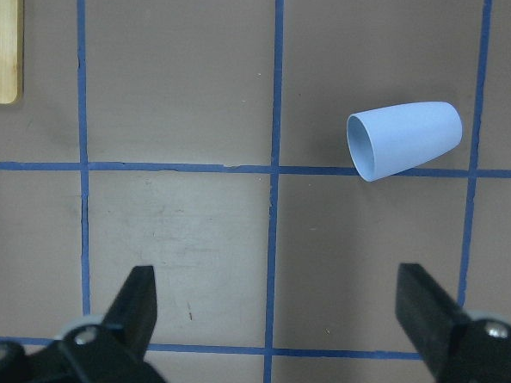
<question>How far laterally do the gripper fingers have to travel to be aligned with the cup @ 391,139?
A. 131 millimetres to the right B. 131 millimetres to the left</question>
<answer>A</answer>
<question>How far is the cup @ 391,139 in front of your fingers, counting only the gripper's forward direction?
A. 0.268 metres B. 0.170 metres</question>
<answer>A</answer>
